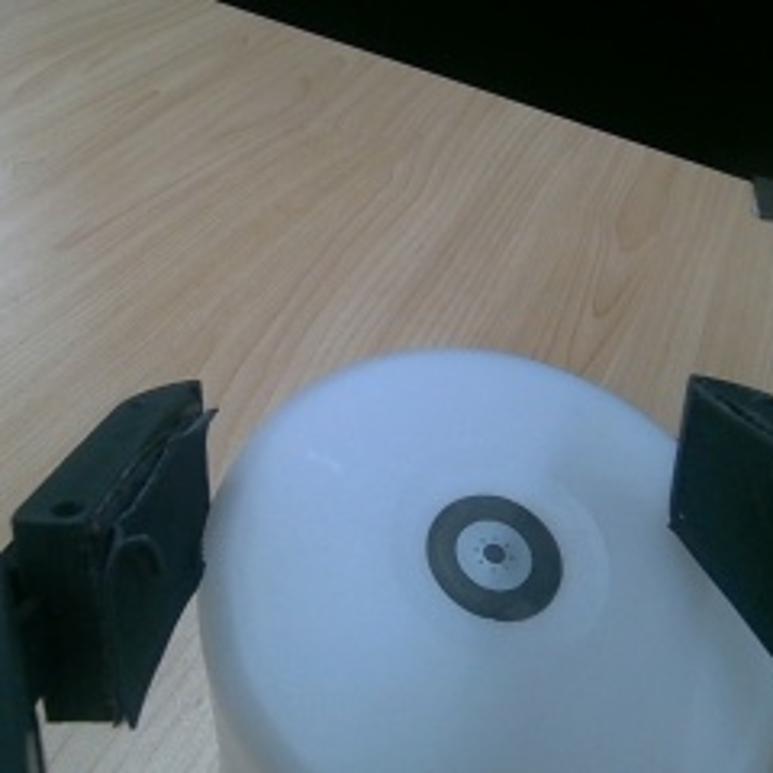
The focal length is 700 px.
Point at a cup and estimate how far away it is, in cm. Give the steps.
Location: (491, 613)
Endpoints: (210, 560), (694, 560)
Size in the image = 694 - 210 = 484 px
Actual size ~ 5.9 cm
Depth = focal length * actual size / size in the image = 700 * 5.9 / 484 = 8.5 cm
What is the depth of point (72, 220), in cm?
32.0
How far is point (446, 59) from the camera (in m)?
0.57
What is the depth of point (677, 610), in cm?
8.1
